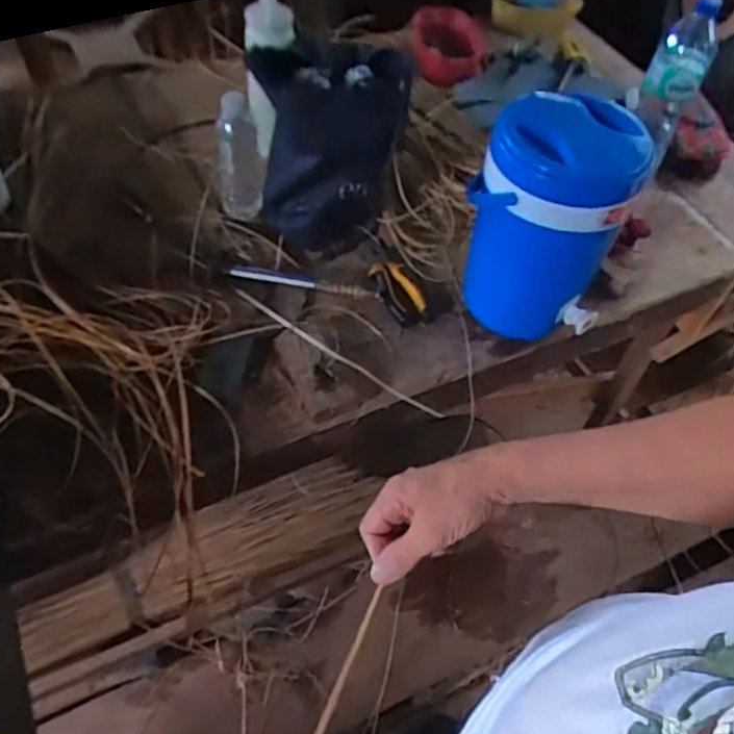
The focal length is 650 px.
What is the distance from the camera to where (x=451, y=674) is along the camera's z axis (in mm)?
1219

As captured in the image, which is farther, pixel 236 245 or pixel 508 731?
pixel 236 245

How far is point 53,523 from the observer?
2.210 ft

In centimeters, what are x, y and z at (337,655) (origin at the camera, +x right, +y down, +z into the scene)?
(-5.6, 55.5, 124.0)

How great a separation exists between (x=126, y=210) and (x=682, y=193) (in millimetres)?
837

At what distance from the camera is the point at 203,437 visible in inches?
28.62

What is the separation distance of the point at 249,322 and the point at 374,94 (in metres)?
0.320

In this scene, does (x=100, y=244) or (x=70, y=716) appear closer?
(x=100, y=244)

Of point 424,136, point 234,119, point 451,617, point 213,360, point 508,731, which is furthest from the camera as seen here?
point 451,617

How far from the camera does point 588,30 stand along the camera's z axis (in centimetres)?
120.4

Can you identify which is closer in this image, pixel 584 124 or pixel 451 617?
pixel 584 124

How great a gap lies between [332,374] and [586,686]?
49.9 centimetres

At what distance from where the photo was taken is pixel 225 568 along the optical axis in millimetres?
1194

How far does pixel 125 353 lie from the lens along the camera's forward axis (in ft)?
2.354

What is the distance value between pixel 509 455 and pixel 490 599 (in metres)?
0.881

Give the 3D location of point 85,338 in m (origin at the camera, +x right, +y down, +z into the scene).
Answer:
(-0.308, -0.031, 0.711)

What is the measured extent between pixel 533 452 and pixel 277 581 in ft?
2.832

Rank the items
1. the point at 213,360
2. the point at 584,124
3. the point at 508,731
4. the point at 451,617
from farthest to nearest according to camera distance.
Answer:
1. the point at 451,617
2. the point at 213,360
3. the point at 584,124
4. the point at 508,731

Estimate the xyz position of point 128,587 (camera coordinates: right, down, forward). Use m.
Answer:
(-0.426, 0.394, 1.153)

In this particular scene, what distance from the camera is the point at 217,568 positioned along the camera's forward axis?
3.903 ft

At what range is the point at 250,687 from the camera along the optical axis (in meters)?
1.148

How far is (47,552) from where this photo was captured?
665 millimetres

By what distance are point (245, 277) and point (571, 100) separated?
18.10 inches
